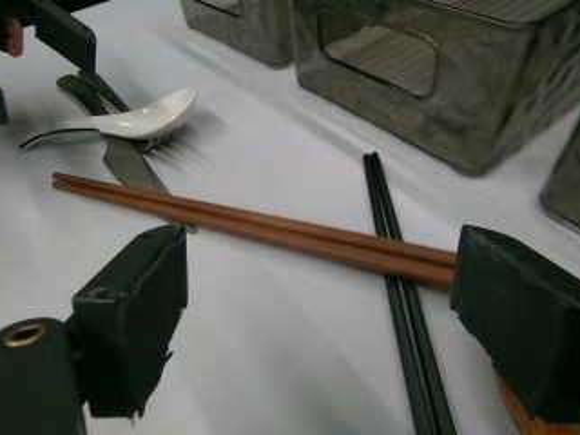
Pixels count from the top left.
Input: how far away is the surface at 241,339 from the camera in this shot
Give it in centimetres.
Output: around 15.6 cm
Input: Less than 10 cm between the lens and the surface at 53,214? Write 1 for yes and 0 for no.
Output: 0
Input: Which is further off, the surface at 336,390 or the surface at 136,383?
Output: the surface at 336,390
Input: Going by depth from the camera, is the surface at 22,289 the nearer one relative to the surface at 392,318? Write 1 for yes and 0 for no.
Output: 0
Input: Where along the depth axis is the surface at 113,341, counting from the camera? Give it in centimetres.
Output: around 6.1 cm
